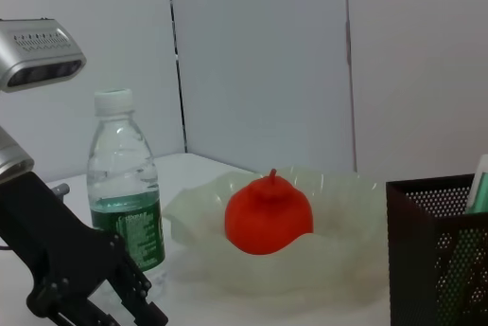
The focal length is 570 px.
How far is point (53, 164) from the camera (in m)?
0.900
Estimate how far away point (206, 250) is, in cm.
47.6
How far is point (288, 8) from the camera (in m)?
0.711
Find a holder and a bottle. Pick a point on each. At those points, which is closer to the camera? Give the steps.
Holder: at (438, 244), depth ~ 32.5 cm
Bottle: at (121, 171), depth ~ 47.1 cm
Comparison: 32.5 < 47.1
Answer: holder
